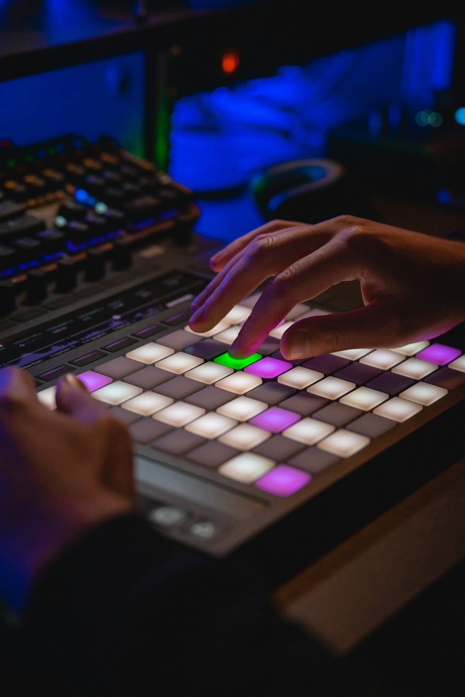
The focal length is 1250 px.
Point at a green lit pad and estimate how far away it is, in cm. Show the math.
Location: (237, 361)
Endpoints: (214, 361), (262, 357)
Span in the image = √((262 - 214)² + (361 - 357)²) = 48 px
True span ≈ 2.7 cm
Depth = focal length · true span / span in the image = 1250 · 2.7 / 48 = 70.3 cm
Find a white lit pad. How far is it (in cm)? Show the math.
Location: (246, 467)
Endpoints: (218, 470), (274, 463)
Span in the image = √((274 - 218)² + (470 - 463)²) = 56 px
True span ≈ 2.7 cm
Depth = focal length · true span / span in the image = 1250 · 2.7 / 56 = 60.3 cm
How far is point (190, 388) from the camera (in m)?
0.666
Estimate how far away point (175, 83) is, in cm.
96.2
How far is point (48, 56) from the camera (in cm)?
82.7
